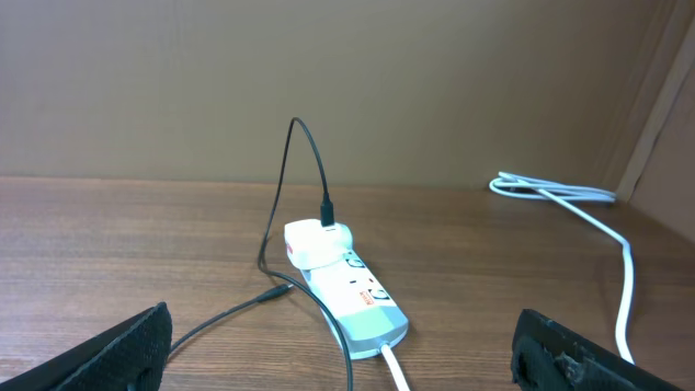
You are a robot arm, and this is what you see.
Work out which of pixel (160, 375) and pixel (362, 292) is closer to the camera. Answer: pixel (160, 375)
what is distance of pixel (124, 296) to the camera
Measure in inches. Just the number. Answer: 14.1
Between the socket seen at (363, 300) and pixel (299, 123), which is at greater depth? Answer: pixel (299, 123)
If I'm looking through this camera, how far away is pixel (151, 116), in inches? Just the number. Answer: 22.7
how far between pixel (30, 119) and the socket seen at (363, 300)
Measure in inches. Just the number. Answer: 24.6
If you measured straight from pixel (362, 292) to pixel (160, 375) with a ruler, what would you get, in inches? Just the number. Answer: 10.6
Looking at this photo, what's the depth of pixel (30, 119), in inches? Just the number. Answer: 22.4
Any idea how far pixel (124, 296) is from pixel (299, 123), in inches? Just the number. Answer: 14.0
